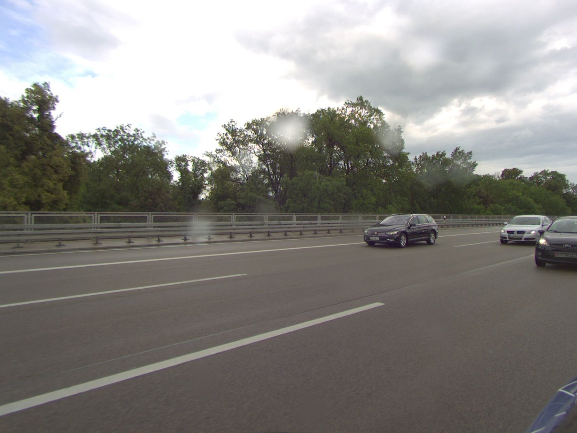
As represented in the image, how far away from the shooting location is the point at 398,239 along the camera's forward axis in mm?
15807

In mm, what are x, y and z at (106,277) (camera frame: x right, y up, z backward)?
(-4037, -1302, -7902)

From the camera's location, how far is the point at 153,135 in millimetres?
55193

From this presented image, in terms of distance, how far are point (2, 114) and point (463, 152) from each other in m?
50.6

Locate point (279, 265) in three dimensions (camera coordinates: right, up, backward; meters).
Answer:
(-0.26, -1.31, -10.00)

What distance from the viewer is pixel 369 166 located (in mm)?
43356

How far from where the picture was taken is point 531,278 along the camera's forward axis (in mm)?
8304

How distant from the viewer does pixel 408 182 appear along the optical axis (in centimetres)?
4494

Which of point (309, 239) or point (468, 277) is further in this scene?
point (309, 239)

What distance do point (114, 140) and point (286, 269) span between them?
53.2m

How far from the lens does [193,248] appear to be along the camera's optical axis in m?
14.0

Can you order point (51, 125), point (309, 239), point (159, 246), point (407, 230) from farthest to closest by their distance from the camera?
point (51, 125), point (309, 239), point (407, 230), point (159, 246)

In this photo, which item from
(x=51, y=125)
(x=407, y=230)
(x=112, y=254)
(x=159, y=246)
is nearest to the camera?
(x=112, y=254)

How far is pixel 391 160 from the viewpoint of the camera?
160 ft

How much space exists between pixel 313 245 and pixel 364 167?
28.8m

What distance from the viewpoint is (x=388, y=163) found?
155 feet

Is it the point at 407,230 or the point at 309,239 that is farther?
the point at 309,239

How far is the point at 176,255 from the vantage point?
1175cm

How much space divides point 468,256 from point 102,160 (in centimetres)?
6099

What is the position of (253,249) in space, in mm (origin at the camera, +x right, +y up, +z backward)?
(-1369, -1235, -14139)

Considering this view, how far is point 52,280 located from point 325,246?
33.3ft

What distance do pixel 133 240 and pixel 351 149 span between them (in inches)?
1148

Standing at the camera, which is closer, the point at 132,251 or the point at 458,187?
the point at 132,251
